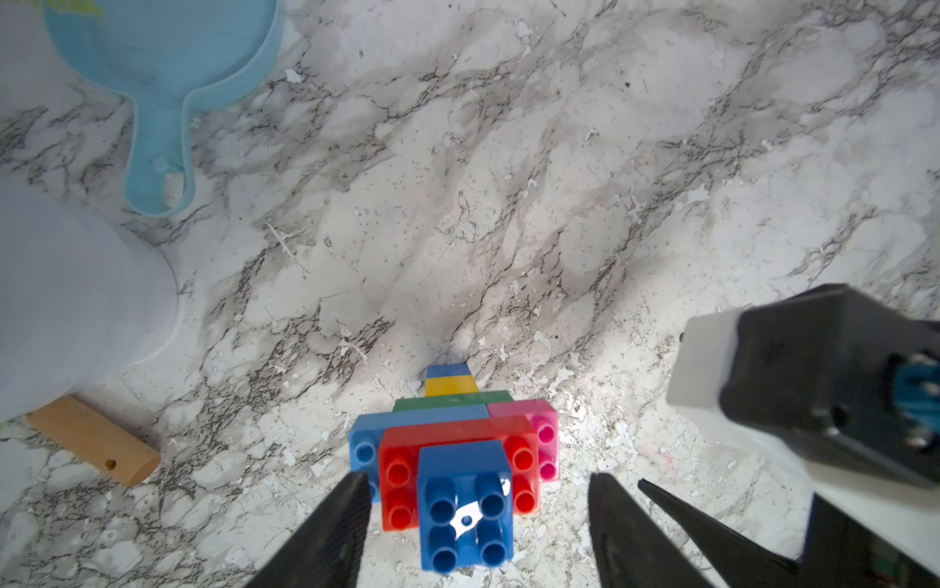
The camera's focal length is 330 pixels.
left/right distance from the fingertips to the wooden handle seen at [94, 440]
Left by 255 mm.
For the fingertips to meet the short handle seen at [161, 137], what sideways, vertical and forward/back shift is required?
Left by 200 mm, up by 80 mm, forward by 170 mm.
How far in front of the tool tip does the light-blue brick seen at [363, 443] sit along the gripper's pointing direction, ignoring sideways offset?
30 mm.
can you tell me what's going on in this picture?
a gripper's dark fingers are on either side of a stack of colourful toy bricks on a marbled surface, with a light blue pan-shaped item, a white rounded object and a piece of wood nearby.
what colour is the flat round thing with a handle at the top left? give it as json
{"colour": "light blue"}
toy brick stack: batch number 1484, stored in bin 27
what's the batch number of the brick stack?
1484
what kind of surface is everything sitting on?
a white and grey marble-patterned surface
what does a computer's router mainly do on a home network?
passes data between devices and the internet
